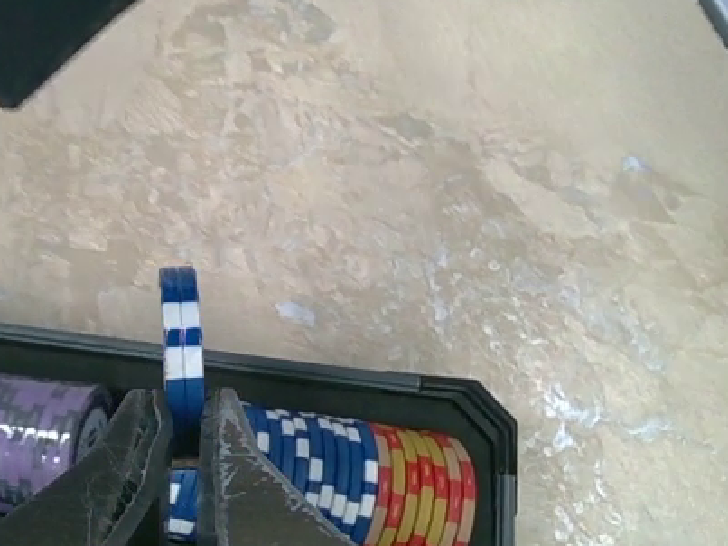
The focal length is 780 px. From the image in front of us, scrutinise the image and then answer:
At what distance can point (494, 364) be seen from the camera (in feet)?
0.947

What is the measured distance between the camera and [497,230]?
314 millimetres

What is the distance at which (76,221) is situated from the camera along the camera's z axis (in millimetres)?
303

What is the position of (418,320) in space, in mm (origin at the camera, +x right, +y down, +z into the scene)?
(19, 18, 294)

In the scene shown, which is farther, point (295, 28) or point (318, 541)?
point (295, 28)

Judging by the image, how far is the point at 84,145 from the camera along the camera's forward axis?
322 mm

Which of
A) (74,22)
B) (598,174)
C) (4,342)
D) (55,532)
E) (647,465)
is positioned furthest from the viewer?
(598,174)

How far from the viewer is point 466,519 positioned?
7.83 inches

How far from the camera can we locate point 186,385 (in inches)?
5.04

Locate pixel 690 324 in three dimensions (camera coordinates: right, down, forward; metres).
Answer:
(0.115, 0.019, 0.302)

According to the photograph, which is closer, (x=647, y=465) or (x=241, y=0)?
(x=647, y=465)

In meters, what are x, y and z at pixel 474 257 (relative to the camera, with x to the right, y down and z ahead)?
(0.040, -0.006, 0.308)

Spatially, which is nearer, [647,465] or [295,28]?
[647,465]

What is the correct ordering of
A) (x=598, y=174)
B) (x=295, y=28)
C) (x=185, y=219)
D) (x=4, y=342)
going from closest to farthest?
(x=4, y=342) < (x=185, y=219) < (x=598, y=174) < (x=295, y=28)

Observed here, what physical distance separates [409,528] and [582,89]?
0.223 meters

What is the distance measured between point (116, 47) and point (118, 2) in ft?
0.731

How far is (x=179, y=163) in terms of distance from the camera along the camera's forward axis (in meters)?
0.320

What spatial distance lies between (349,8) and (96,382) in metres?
0.225

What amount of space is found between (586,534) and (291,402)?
0.362 feet

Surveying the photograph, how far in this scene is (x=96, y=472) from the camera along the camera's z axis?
0.095m

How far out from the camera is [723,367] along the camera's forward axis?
29.5 centimetres

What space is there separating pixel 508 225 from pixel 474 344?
0.174ft
